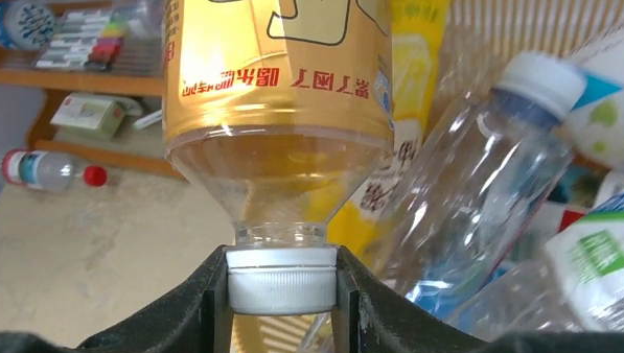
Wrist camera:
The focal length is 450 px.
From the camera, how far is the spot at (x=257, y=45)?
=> about 10.3 cm
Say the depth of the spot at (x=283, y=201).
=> about 11.6 cm
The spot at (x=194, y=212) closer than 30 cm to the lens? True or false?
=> false
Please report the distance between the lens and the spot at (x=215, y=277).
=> about 10.9 cm
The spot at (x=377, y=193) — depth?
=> about 22.0 cm
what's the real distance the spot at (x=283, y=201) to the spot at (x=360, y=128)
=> about 2.6 cm
